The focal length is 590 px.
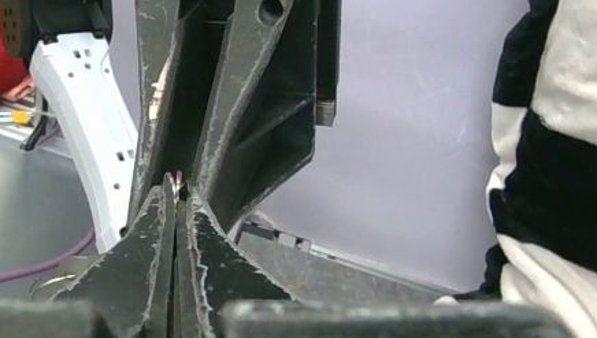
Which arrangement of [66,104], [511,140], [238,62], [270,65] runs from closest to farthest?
[238,62]
[270,65]
[66,104]
[511,140]

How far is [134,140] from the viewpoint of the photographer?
1.555ft

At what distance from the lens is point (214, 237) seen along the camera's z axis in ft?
0.35

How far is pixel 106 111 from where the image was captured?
0.47 m

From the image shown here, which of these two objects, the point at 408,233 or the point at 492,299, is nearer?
the point at 492,299

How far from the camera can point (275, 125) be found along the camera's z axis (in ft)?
0.71

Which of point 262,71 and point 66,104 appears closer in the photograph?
point 262,71

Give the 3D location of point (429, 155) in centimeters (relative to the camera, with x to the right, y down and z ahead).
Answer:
(14.5, -1.7, 72.1)

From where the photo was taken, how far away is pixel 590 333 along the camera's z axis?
1.853 ft

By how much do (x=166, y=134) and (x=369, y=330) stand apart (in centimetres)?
15.0

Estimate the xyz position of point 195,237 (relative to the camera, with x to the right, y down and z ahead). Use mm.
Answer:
(-19, 12, 105)

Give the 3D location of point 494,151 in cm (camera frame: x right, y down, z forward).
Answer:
(19.6, -2.0, 65.4)

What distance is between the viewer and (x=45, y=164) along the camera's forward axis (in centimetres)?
70.5

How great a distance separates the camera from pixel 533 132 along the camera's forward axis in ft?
1.90

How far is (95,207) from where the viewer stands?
0.46 meters

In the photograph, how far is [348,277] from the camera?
70.6 cm

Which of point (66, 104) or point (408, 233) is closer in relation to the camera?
point (66, 104)

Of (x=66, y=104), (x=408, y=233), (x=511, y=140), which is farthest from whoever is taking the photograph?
(x=408, y=233)

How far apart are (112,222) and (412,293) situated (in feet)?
1.31

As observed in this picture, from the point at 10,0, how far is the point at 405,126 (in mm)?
450

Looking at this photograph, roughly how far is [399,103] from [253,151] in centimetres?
51.9

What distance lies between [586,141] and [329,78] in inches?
14.42

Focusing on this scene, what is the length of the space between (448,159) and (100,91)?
16.31 inches
